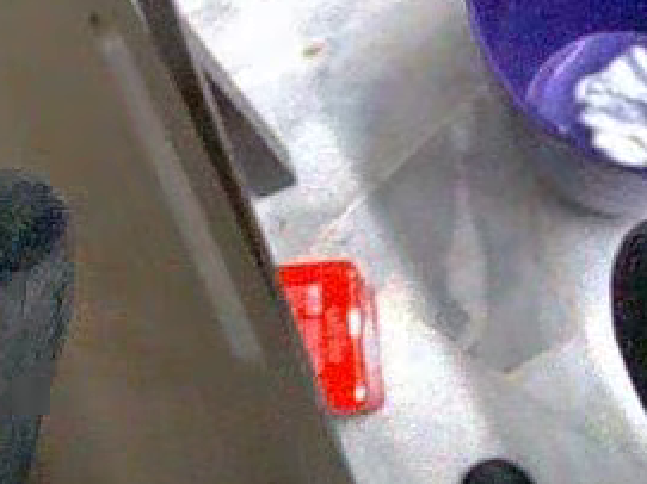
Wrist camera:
Comparing how far the surface at 407,22 and the surface at 175,306 are from the camera, the farther is the surface at 407,22.
The distance from the camera to the surface at 442,175 is 852 millimetres.
Along the camera's viewing axis, the surface at 328,242 is 859 millimetres out.
The surface at 569,115 lies at roughly 808 millimetres from the camera.
The surface at 399,187 sits 856 millimetres from the camera.
The camera depth at the surface at 564,79 is 817 millimetres.
The surface at 564,79 and the surface at 442,175 sit about 130 millimetres from each other.
